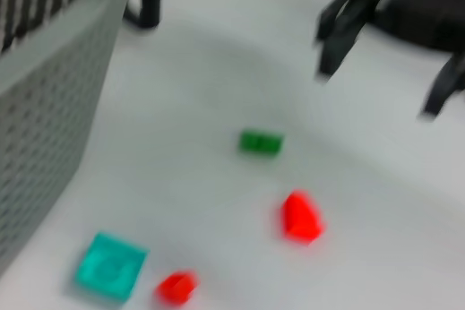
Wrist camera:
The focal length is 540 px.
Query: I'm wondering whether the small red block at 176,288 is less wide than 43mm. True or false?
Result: true
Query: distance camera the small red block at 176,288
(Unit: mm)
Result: Maybe 302mm.
